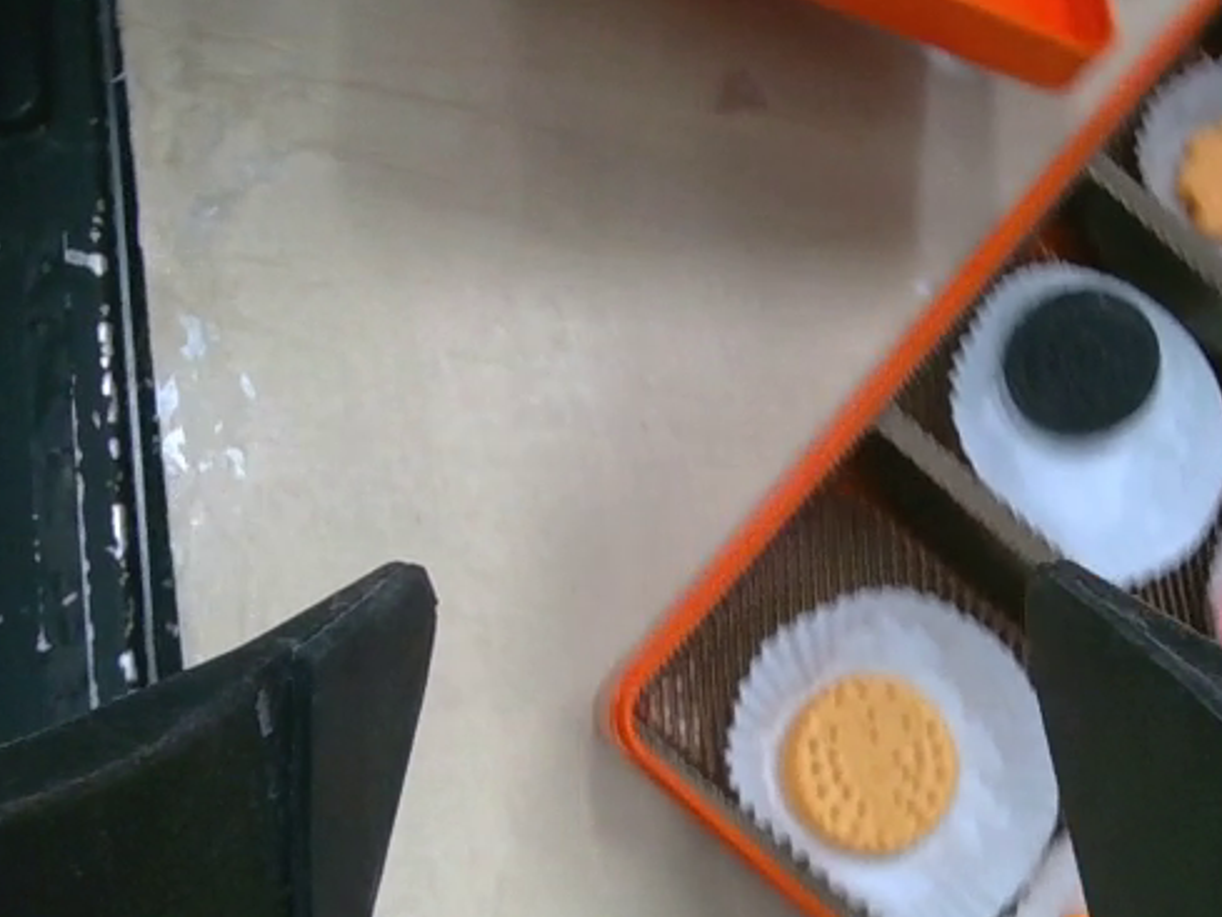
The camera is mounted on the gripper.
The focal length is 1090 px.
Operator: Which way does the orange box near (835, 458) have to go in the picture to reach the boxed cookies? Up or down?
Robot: down
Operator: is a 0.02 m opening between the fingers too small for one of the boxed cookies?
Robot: yes
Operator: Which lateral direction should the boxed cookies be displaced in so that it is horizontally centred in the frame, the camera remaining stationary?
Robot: left
